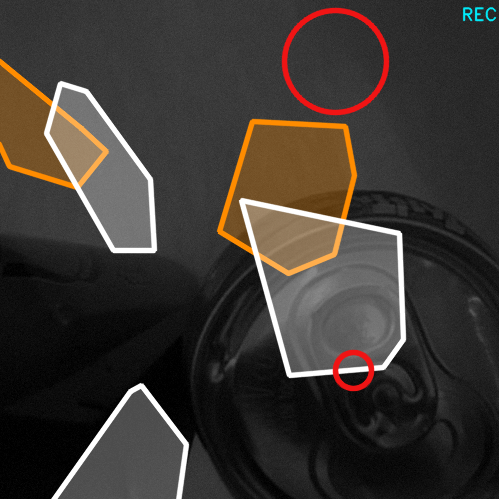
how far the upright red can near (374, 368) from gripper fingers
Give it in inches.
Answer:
1.5
